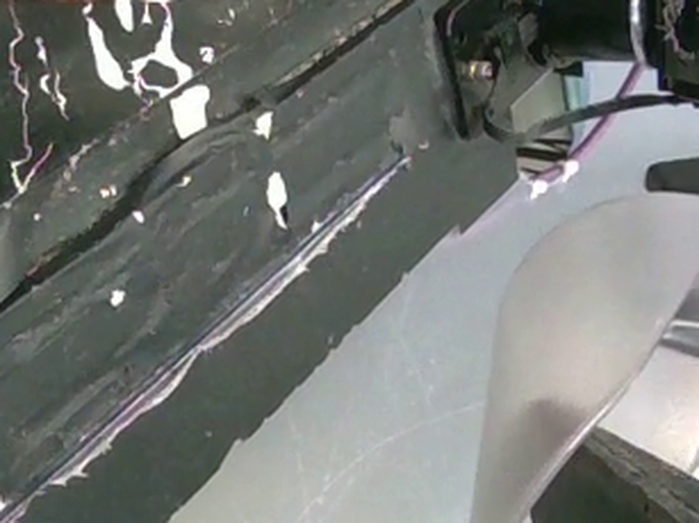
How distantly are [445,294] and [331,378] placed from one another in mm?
99

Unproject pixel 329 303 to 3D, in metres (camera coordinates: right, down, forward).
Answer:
(-0.010, 0.019, 0.447)

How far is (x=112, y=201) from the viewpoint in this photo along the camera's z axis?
35.1 centimetres

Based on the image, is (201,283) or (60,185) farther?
(201,283)

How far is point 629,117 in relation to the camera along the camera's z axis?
0.679 metres

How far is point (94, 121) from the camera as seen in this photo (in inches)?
12.96

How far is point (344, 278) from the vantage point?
0.454 m

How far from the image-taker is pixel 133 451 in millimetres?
363

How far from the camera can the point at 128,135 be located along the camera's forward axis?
0.346 metres

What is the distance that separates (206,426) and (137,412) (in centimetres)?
4.0

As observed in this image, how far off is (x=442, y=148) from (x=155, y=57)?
19.6 centimetres

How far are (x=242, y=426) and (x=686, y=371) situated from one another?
24.0 centimetres

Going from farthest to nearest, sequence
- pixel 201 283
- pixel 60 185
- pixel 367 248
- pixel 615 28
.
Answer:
1. pixel 615 28
2. pixel 367 248
3. pixel 201 283
4. pixel 60 185

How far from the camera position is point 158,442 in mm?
373

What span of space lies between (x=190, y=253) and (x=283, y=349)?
7.2 centimetres

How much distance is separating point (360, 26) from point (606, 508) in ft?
1.148

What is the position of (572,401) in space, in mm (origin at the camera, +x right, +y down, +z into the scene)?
(31, 20, 143)

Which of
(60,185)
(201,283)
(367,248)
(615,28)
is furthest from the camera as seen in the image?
(615,28)

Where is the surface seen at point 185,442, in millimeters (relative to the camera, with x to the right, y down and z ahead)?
(-66, 72, 386)

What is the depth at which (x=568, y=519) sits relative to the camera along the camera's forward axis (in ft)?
0.431

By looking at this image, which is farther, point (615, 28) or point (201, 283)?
point (615, 28)

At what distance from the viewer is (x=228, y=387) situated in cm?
40.1
